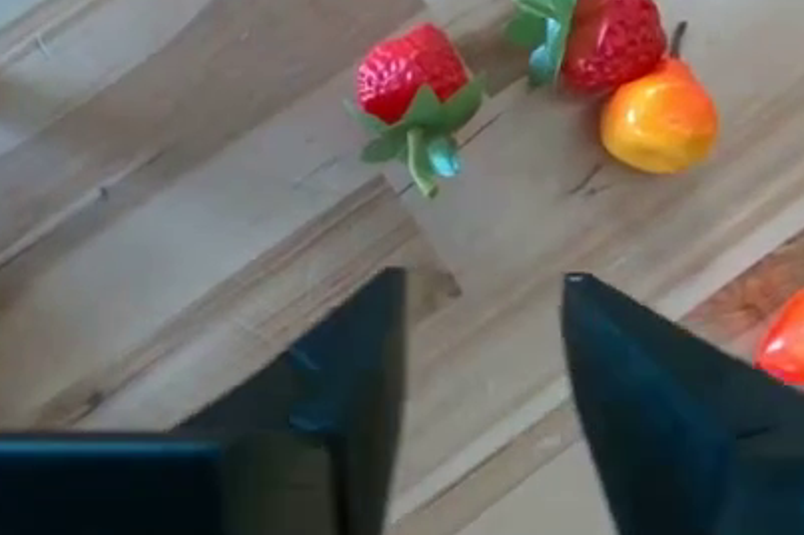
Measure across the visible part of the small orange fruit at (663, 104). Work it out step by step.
Physical span ≈ 2.7 cm
Endpoints: (637, 78), (709, 150)
Apparent span = √((709 - 637)² + (150 - 78)²) = 102 px
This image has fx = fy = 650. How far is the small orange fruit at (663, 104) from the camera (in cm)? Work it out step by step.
Distance from the camera = focal length × physical span / apparent span = 650 × 2.7 / 102 = 17.2 cm
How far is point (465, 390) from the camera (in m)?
0.193
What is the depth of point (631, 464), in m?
0.076
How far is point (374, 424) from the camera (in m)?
0.076
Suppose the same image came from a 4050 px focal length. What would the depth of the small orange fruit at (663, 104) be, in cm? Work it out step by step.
Distance from the camera = focal length × physical span / apparent span = 4050 × 2.7 / 102 = 107.2 cm
